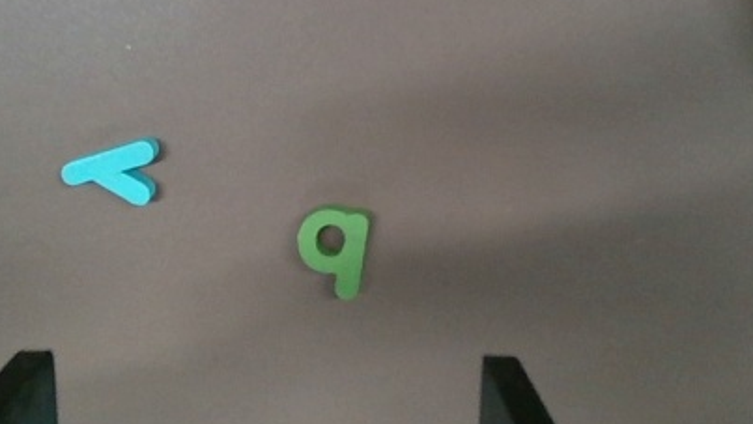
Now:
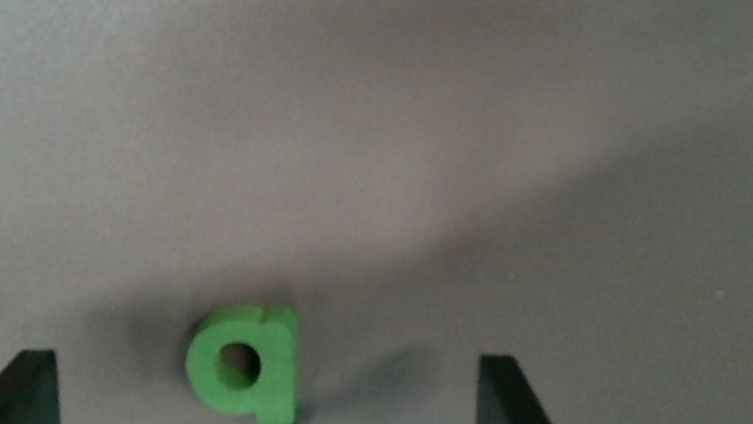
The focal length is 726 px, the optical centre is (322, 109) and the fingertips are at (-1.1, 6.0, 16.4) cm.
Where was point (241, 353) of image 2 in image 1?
[333, 232]
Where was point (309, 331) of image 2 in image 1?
[376, 227]
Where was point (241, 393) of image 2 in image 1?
[329, 258]
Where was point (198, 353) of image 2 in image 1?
[306, 230]
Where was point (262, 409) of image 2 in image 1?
[340, 272]
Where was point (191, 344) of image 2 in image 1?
[303, 223]
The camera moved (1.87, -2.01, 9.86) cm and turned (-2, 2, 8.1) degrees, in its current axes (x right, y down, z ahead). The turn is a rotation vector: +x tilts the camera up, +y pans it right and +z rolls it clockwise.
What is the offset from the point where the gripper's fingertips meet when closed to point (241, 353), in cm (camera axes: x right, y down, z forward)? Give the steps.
Match in image 1: (333, 232)
Lens distortion: small
Corrected for the turn = (333, 232) rotated by (2, -2, -8.1) degrees = (323, 205)
Parallax in y = 205 - 353 = -148 px
Pixels from centre = 205 - 109 = 96 px
Depth = (focal length * move down - pixels from centre * move ahead) / parallax = (726 * (-2.01) - 96 * 9.86) / (-148) = (-1459.26 - 946.56) / (-148) = -2405.82 / (-148) = 16.3 cm
Right of the camera = (x - centre x) * depth / focal length = (241 - 322) * 16.3 / 726 = -1.8 cm
Down from the camera = (y - centre y) * depth / focal length = (353 - 109) * 16.3 / 726 = 5.5 cm
Offset = (right, down, depth) - fingertips = (-1.8, 5.5, 16.3) - (-1.1, 6.0, 16.4) = (-0.7, -0.5, -0.1) cm
If I closed now, would that point be between the fingertips? yes
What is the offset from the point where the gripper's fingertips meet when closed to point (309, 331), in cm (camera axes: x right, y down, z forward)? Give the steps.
Match in image 1: (376, 227)
Lens distortion: small
Corrected for the turn = (376, 227) rotated by (2, -2, -8.1) degrees = (365, 194)
Parallax in y = 194 - 331 = -137 px
Pixels from centre = 194 - 109 = 85 px
Depth = (focal length * move down - pixels from centre * move ahead) / parallax = (726 * (-2.01) - 85 * 9.86) / (-137) = (-1459.26 - 838.1) / (-137) = -2297.36 / (-137) = 16.8 cm
Right of the camera = (x - centre x) * depth / focal length = (309 - 322) * 16.8 / 726 = -0.3 cm
Down from the camera = (y - centre y) * depth / focal length = (331 - 109) * 16.8 / 726 = 5.1 cm
Offset = (right, down, depth) - fingertips = (-0.3, 5.1, 16.8) - (-1.1, 6.0, 16.4) = (0.8, -0.9, 0.4) cm
If I closed now, would that point be between the fingertips? maybe
